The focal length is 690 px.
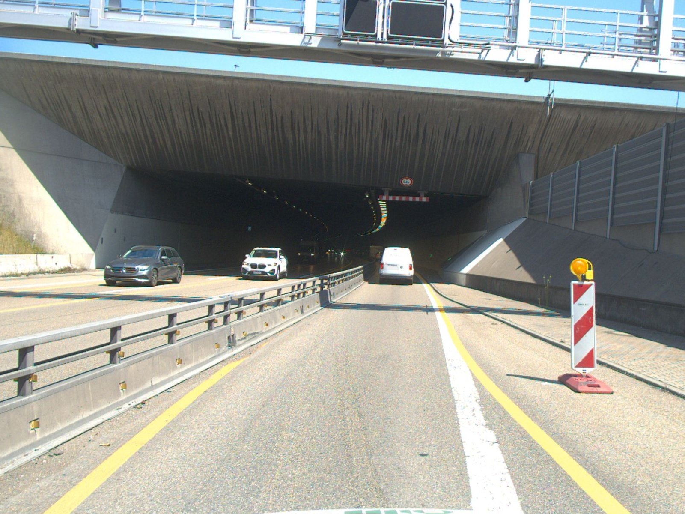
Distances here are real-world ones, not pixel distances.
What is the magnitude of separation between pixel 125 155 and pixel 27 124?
5299mm

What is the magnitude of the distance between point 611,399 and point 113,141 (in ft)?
118

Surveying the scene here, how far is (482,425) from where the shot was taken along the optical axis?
6518mm

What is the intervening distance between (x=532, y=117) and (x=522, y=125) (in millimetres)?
696

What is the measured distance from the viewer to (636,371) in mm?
9853

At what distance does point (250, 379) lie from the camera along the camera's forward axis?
858cm

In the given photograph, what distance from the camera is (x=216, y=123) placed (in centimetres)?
3739

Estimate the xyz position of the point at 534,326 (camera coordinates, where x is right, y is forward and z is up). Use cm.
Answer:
(457, 1631, -157)

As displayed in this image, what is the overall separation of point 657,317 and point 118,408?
14.2 metres

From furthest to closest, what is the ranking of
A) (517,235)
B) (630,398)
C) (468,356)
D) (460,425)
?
(517,235)
(468,356)
(630,398)
(460,425)

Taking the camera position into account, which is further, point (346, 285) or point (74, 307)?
point (346, 285)

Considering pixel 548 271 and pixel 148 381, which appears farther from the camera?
pixel 548 271

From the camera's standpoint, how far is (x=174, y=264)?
29.2m

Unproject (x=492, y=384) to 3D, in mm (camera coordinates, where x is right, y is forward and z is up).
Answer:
(1886, 8657, -1528)

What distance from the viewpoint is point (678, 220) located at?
1843cm

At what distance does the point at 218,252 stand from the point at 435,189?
29.4 m

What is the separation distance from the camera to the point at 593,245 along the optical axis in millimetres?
24236

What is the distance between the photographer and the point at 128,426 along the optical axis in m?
6.15

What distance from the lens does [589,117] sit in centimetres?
3469

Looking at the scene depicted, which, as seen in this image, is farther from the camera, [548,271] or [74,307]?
[548,271]

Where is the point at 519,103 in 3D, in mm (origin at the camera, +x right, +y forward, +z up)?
(8872, 34478, 7345)

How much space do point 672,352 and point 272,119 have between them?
27.6 m

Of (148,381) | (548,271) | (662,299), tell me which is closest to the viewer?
(148,381)
